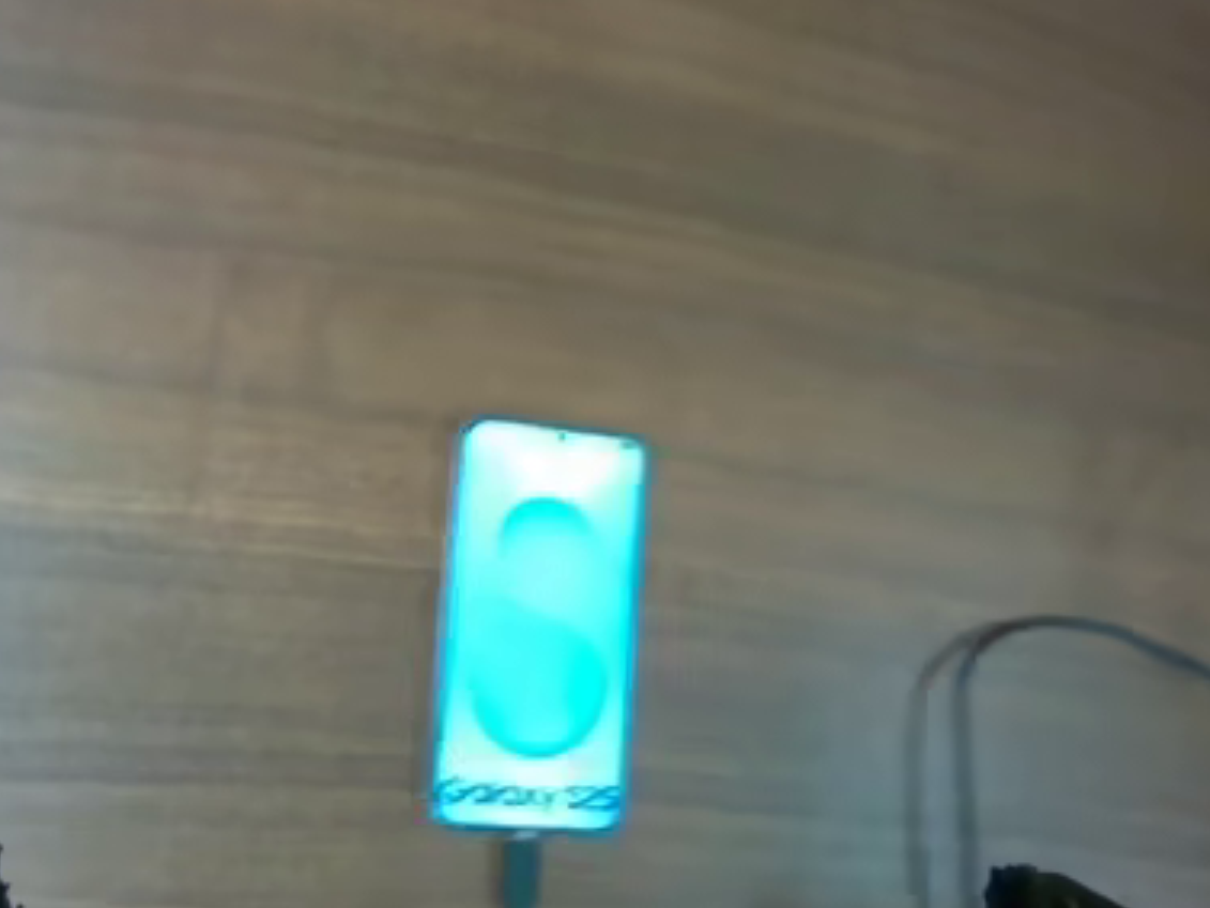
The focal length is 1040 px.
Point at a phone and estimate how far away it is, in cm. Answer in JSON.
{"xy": [550, 482], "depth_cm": 38.2}
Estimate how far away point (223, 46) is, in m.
0.373
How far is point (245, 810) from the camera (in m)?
0.350
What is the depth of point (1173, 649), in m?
0.464
